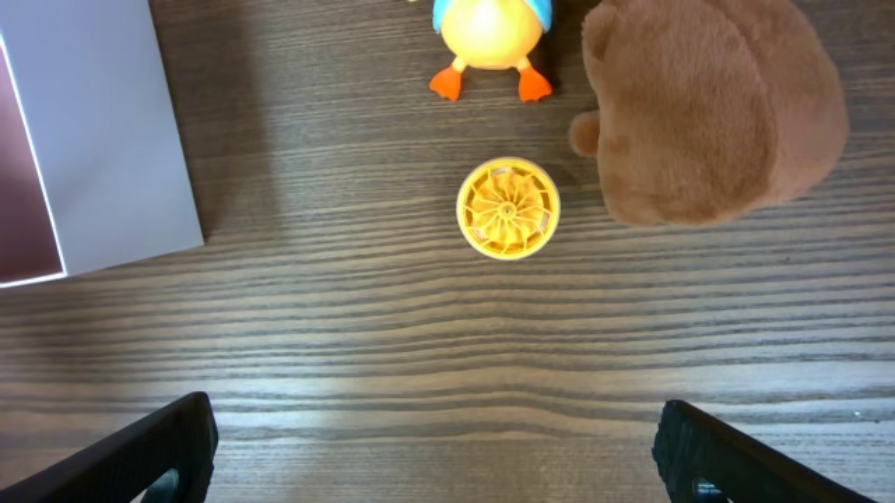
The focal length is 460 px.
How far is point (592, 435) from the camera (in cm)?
26.4
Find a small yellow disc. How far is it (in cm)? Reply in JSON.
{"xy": [511, 210], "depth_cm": 22.4}
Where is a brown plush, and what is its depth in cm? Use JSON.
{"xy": [713, 112], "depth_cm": 15.9}
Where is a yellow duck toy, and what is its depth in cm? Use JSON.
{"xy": [490, 35], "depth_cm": 20.0}
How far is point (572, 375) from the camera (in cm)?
26.0
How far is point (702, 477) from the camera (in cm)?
7.9
